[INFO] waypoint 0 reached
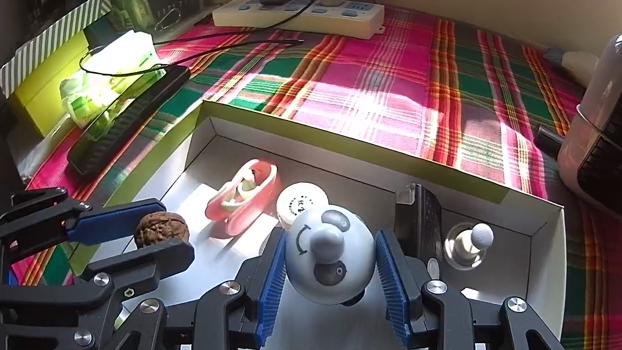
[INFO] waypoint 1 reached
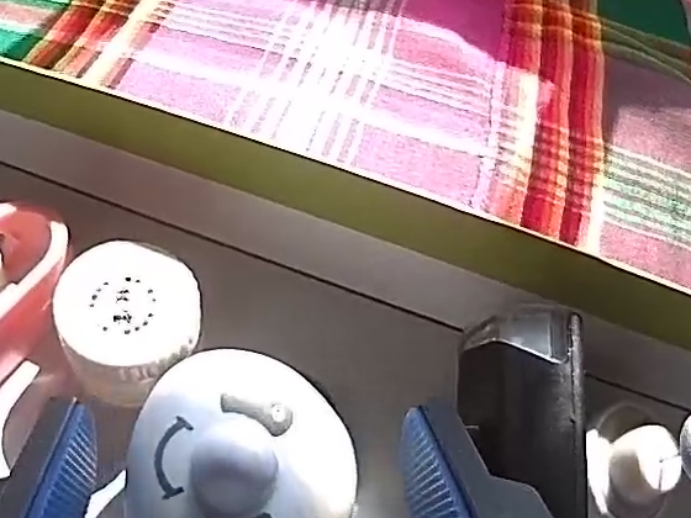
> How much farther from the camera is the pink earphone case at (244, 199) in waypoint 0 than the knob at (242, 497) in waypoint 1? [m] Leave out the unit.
0.036
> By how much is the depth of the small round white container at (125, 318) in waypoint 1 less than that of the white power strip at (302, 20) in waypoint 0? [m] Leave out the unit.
0.182
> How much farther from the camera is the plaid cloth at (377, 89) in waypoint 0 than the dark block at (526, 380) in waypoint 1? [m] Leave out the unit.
0.117
